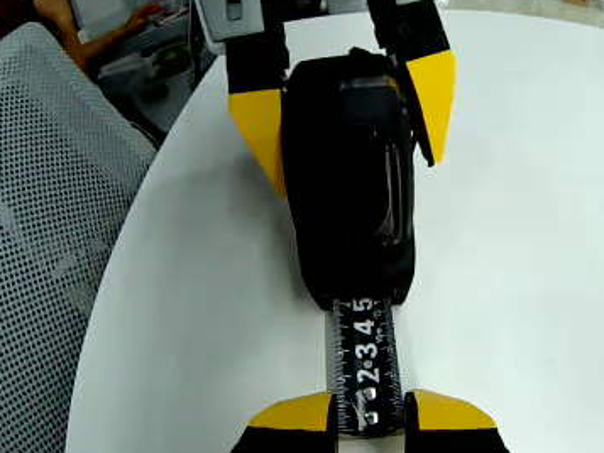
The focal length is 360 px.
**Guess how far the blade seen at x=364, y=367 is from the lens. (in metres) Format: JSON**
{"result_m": 0.120}

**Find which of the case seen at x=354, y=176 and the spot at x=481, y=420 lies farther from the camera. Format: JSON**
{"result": "case seen at x=354, y=176"}

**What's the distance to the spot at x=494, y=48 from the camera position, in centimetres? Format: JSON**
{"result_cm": 30.2}

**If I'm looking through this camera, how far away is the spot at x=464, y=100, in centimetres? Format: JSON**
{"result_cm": 24.4}

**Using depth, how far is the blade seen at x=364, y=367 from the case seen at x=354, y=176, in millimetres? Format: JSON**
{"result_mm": 67}

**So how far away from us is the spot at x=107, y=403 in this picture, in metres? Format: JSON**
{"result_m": 0.145}

